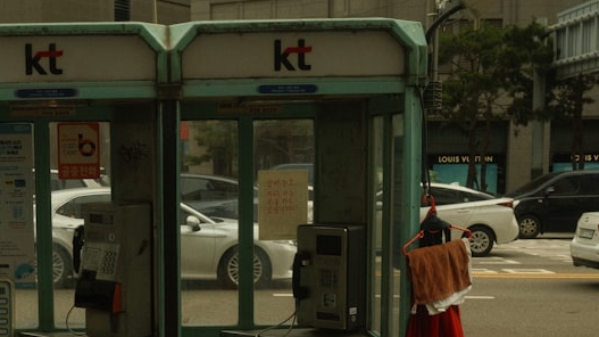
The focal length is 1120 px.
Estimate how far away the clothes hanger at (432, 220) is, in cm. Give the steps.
Endpoints: (403, 247), (469, 247)
Actual size ≈ 25.8 cm
Size in pixels = 469 − 403 = 66 px
Depth = focal length × actual size ÷ size in pixels = 1120 × 25.8 ÷ 66 = 437.8 cm
